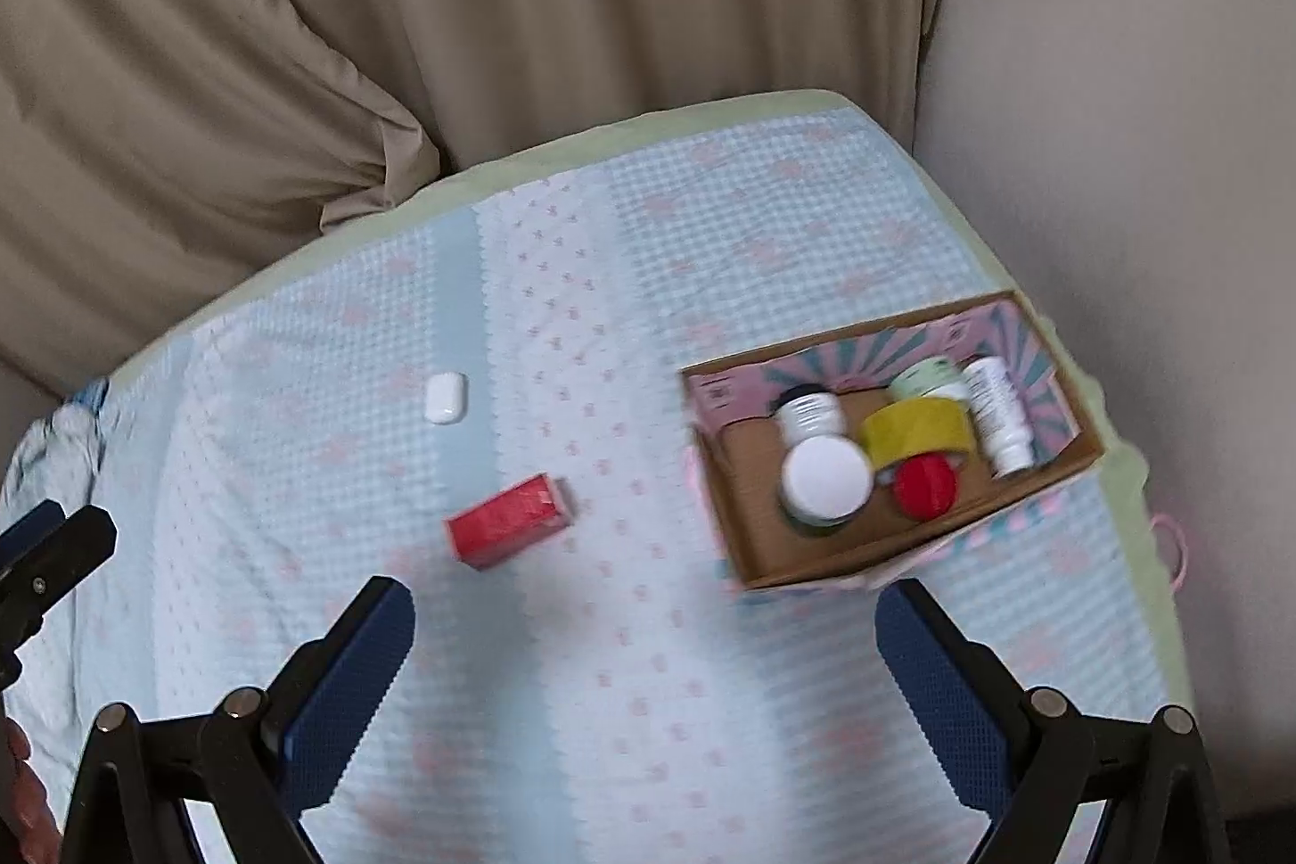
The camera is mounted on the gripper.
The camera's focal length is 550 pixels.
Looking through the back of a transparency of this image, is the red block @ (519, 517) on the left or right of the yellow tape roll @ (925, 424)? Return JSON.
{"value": "right"}
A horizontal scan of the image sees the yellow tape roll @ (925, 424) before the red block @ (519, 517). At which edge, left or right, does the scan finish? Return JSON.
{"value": "left"}
